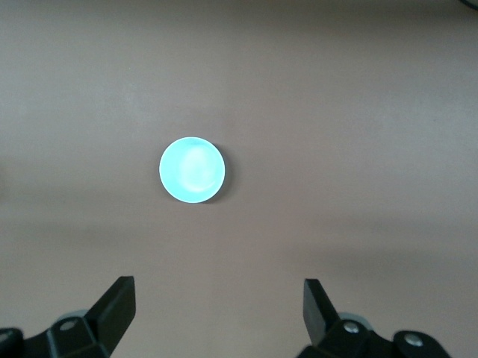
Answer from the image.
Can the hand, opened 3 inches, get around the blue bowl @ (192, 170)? No
